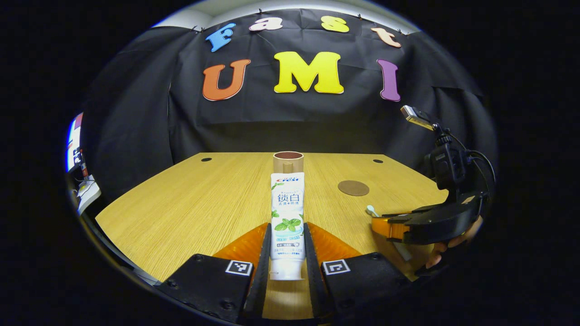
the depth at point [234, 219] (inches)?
9.1 inches
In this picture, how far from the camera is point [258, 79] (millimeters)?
572 millimeters
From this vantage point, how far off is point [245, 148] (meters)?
0.697 meters
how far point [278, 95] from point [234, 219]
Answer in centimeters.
60.5 centimeters
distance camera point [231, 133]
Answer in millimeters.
668 millimeters
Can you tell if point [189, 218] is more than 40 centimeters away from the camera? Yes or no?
No
